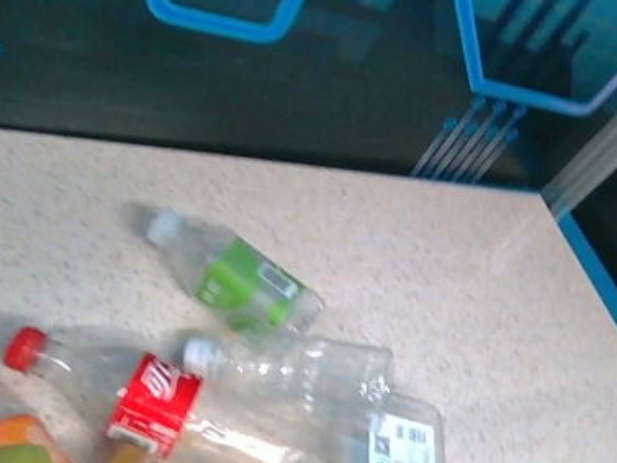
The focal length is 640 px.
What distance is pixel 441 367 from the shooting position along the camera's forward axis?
63.6cm

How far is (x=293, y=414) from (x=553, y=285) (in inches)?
18.48

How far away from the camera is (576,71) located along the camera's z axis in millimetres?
761

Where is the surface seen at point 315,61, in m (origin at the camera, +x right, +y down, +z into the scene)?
(0.008, -0.170, 0.643)

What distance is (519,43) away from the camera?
699 millimetres

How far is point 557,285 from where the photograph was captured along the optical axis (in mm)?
807

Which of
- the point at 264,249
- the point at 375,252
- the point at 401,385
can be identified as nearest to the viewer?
the point at 401,385

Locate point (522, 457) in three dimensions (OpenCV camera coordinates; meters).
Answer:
(0.211, 0.222, 0.603)

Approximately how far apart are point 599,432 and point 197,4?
59.7cm

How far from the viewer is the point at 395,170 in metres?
0.819

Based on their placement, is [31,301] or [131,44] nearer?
[31,301]

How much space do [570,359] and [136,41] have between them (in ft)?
1.894

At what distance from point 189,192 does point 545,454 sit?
44.5 centimetres

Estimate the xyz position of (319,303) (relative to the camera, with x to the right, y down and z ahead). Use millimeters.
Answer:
(11, 62, 550)

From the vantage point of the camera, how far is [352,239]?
70.3 centimetres

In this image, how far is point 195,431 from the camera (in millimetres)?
441

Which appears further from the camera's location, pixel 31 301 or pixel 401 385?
pixel 401 385

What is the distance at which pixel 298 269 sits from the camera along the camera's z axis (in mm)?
641

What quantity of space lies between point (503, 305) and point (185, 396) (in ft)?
1.428

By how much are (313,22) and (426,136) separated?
241 millimetres

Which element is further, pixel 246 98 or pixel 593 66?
pixel 593 66

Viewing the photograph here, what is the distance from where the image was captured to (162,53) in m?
0.588

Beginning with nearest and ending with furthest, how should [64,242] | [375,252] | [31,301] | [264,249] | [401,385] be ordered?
1. [31,301]
2. [64,242]
3. [401,385]
4. [264,249]
5. [375,252]
